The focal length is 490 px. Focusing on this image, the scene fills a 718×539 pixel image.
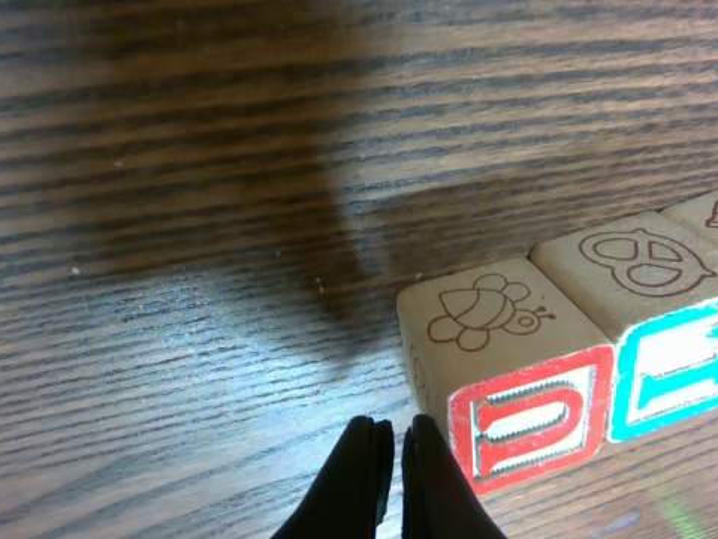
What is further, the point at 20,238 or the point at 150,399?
the point at 150,399

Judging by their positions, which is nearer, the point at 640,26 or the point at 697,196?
the point at 640,26

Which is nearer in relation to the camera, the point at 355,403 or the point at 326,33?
the point at 326,33

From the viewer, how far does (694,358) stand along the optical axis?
8.3 centimetres

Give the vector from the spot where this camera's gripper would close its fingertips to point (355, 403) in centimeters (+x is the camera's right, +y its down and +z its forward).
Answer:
(-0.4, -0.3, 1.9)

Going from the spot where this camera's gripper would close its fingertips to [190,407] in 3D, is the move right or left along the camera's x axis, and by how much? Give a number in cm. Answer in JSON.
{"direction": "left", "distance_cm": 3.9}

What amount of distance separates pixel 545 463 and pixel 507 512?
0.08 m

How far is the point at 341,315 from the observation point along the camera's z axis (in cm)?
10.0

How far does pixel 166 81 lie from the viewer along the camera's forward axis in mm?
73

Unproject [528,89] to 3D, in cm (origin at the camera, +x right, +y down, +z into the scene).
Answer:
(3.0, -3.2, 8.4)

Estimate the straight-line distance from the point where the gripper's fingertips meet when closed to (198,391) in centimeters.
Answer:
3.8

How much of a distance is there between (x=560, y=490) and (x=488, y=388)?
102 mm

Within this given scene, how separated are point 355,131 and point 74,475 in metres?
0.10

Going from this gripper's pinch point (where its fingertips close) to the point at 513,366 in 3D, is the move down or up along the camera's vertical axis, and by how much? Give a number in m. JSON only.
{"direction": "up", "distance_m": 0.019}

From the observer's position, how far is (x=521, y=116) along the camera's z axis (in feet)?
0.28

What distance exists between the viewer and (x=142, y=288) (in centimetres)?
8.9

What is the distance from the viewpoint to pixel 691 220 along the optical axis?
9.7 centimetres

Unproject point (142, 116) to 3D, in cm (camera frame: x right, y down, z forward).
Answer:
(-3.3, -2.3, 7.5)

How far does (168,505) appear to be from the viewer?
0.386 feet

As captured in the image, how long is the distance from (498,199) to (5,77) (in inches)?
3.21

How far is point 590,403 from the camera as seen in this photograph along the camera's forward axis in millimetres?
82

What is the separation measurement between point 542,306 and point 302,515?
0.05 m

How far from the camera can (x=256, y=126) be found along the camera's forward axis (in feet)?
0.26

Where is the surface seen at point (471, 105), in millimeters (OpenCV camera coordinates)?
(20, -28, 84)

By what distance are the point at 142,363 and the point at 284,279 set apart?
33mm
